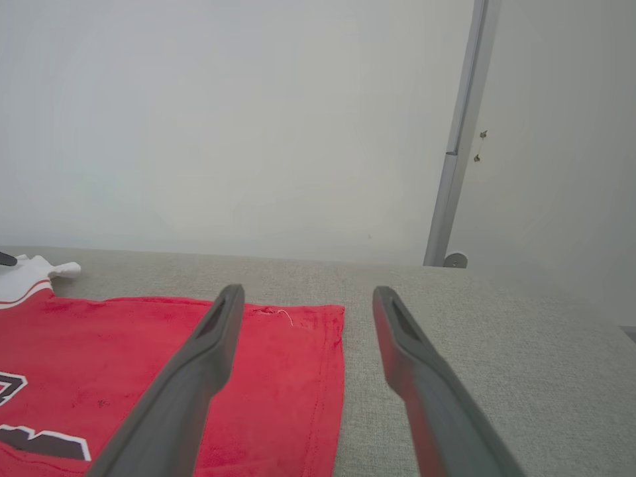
### Give me the range from the camera to the spot at (x=425, y=234). Round it. Tell me briefly.
Roughly 58 centimeters from the viewpoint.

### So which is further, the spot at (x=57, y=48) or the spot at (x=253, y=363)? Answer in a sentence.
It's the spot at (x=57, y=48).

### Which is the more faraway one, the spot at (x=265, y=394) or the spot at (x=77, y=294)? Answer in a sentence.
The spot at (x=77, y=294) is further away.

### Work out how far the spot at (x=262, y=234) is from the camera's viewpoint. Round it. Answer in a sentence.
It's roughly 60 centimeters from the lens.

### Guess how far the spot at (x=277, y=82) is from the lens. Round it. Tell me briefly.
Close to 47 centimeters.

